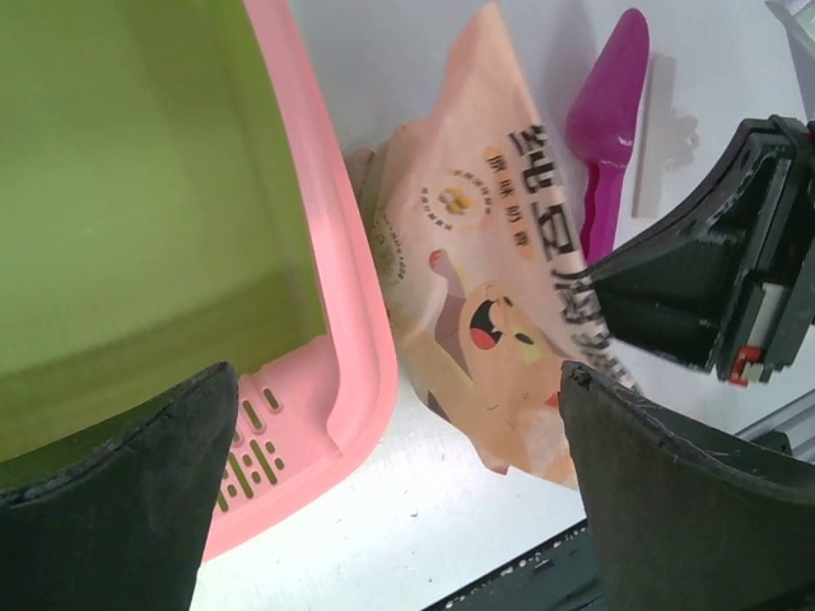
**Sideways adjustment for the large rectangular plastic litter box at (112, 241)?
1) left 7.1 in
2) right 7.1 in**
1)

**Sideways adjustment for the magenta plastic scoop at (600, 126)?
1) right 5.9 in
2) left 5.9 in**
1)

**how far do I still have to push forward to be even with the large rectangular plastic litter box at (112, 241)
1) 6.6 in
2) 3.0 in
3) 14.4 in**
1)

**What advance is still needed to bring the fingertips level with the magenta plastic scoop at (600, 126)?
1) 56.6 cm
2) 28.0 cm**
2)

